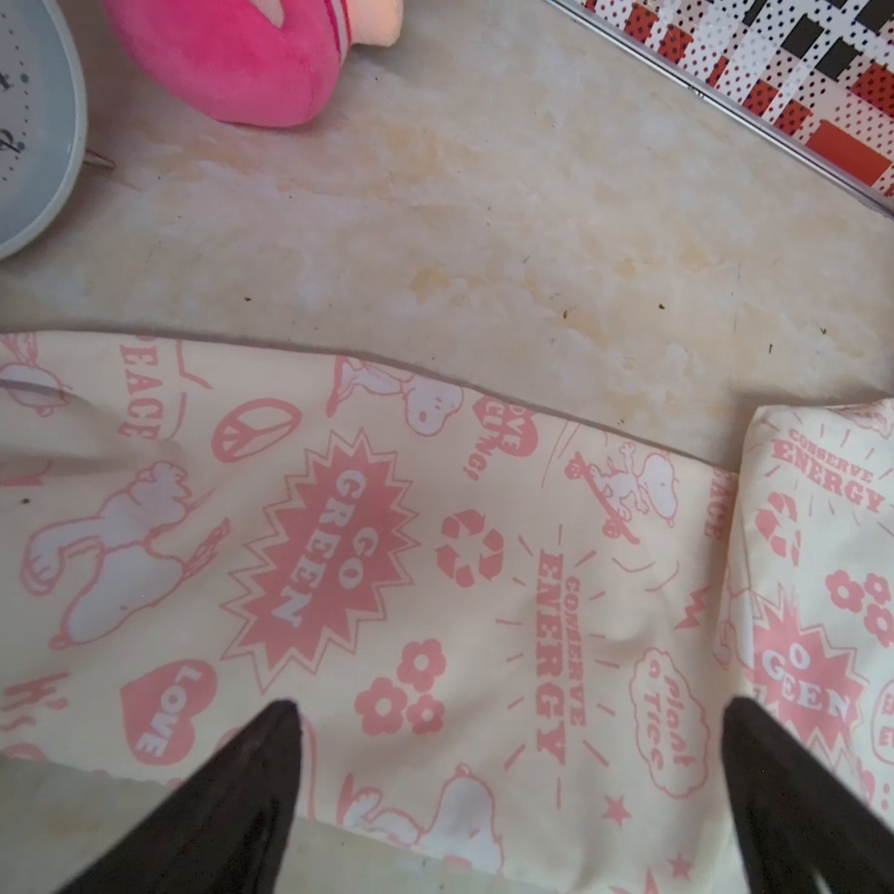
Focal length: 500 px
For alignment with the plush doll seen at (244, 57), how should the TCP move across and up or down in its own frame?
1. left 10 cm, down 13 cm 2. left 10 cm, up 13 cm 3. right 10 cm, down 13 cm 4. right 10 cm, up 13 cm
2
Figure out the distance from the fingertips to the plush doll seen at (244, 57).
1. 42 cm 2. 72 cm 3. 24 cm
3
